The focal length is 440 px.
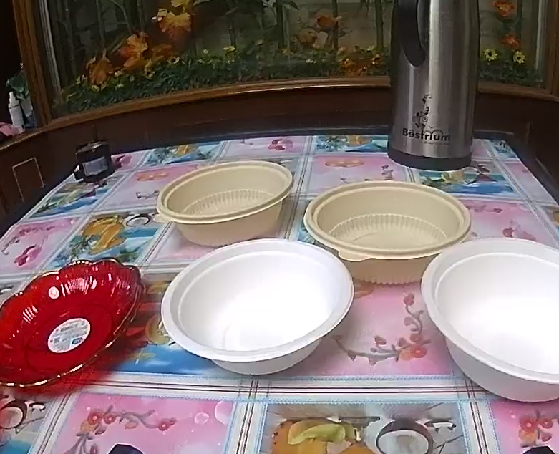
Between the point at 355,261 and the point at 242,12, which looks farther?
the point at 242,12

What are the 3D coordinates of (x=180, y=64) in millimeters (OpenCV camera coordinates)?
(-344, -564, 1420)

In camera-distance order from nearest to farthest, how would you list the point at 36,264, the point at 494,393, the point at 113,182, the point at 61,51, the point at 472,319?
the point at 494,393 < the point at 472,319 < the point at 36,264 < the point at 113,182 < the point at 61,51

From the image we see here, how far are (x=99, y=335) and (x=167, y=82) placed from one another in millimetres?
1254

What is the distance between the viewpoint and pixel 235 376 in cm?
29.0

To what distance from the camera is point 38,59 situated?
1375 millimetres

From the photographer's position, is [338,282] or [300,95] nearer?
[338,282]

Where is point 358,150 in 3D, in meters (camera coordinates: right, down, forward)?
(0.119, -0.120, 0.670)

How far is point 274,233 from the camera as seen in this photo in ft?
1.506

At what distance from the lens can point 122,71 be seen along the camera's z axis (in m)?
1.422

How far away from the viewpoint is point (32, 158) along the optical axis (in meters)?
1.485

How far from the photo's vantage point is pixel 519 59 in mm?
1239

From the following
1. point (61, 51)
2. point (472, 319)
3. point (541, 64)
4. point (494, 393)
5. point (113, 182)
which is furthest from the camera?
point (61, 51)

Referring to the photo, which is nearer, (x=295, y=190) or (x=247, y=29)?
(x=295, y=190)

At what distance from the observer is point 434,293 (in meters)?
0.269

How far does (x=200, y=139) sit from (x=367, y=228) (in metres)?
0.461

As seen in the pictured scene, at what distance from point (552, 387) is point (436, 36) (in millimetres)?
455

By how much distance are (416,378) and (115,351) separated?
0.754ft

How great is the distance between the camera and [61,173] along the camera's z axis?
0.784 metres

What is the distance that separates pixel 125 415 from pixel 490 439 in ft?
0.781

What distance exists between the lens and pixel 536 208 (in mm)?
474

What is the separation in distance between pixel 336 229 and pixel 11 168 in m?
1.502

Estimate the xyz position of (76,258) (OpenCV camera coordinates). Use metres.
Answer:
(-0.236, 0.026, 0.474)
